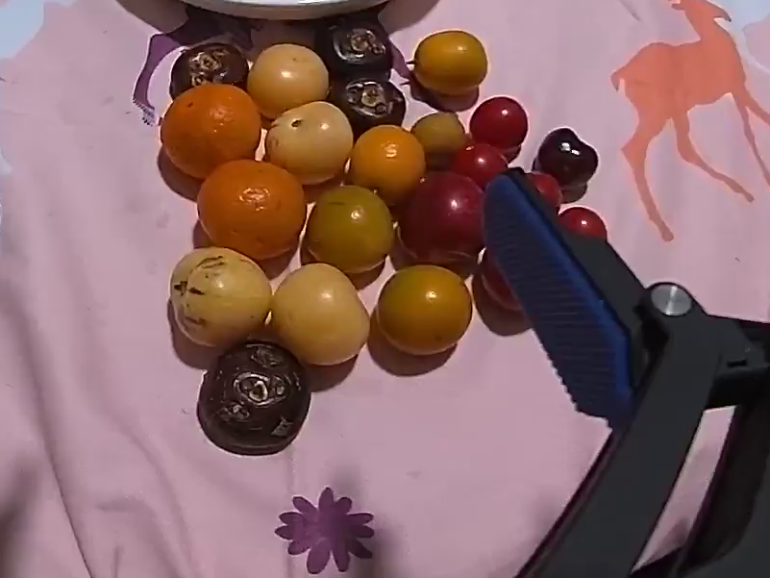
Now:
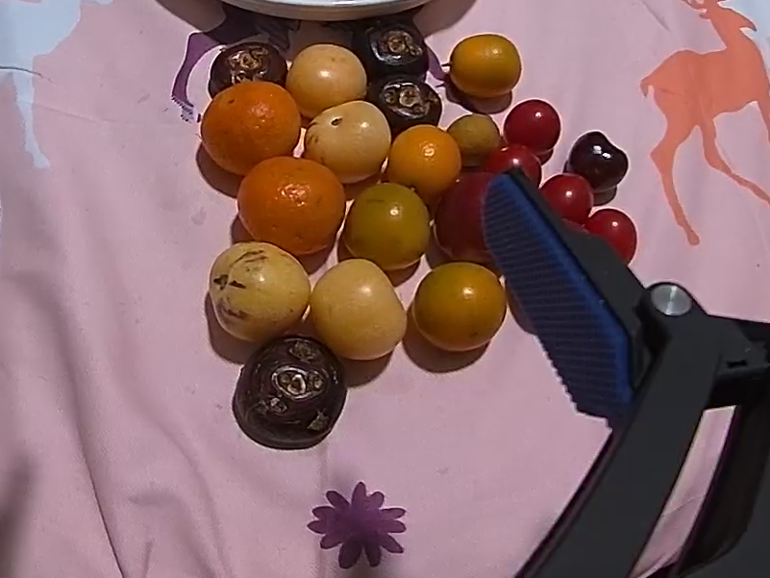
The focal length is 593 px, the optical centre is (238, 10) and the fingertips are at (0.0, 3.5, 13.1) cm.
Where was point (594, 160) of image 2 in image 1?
[563, 157]
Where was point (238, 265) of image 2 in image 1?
[198, 272]
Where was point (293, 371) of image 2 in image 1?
[255, 377]
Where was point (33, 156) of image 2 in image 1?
out of view
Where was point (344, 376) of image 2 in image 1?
[308, 381]
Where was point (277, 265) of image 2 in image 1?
[236, 271]
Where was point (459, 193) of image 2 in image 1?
[424, 194]
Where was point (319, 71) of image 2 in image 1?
[280, 72]
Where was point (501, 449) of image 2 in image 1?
[471, 452]
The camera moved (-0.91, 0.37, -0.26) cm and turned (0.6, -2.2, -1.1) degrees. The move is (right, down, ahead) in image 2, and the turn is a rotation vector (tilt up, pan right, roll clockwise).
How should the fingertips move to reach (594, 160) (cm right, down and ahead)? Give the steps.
Same point in image 1: (563, 157)
Lens distortion: too large to triangulate
Depth ≈ 24.9 cm
Right of the camera ≈ 17.7 cm
Down from the camera ≈ 7.4 cm
From the fingertips = (right, down, depth) - fingertips = (17.7, 7.4, 24.9) - (0.0, 3.5, 13.1) = (17.7, 3.9, 11.8) cm
Between the fingers? no
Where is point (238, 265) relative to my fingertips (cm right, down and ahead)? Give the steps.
Same point in image 1: (198, 272)
Lens distortion: too large to triangulate
Depth ≈ 20.9 cm
Right of the camera ≈ 0.0 cm
Down from the camera ≈ 9.6 cm
From the fingertips = (right, down, depth) - fingertips = (0.0, 9.6, 20.9) - (0.0, 3.5, 13.1) = (0.0, 6.1, 7.8) cm
Between the fingers? no
